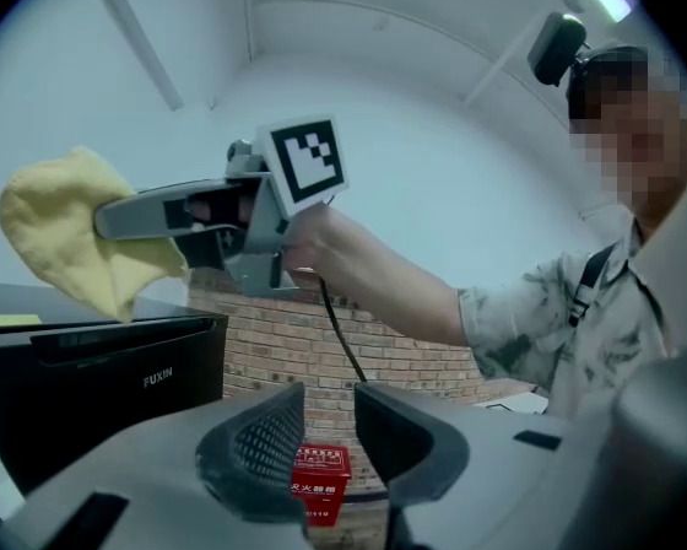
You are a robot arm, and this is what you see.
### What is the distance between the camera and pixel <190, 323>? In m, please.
about 0.262 m

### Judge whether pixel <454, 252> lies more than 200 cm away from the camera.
no

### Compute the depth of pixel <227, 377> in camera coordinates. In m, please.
about 0.746 m

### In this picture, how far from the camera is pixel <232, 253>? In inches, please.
about 5.2 in

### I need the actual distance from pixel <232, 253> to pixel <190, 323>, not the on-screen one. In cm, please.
about 24.7 cm

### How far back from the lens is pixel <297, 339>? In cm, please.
about 83.4 cm

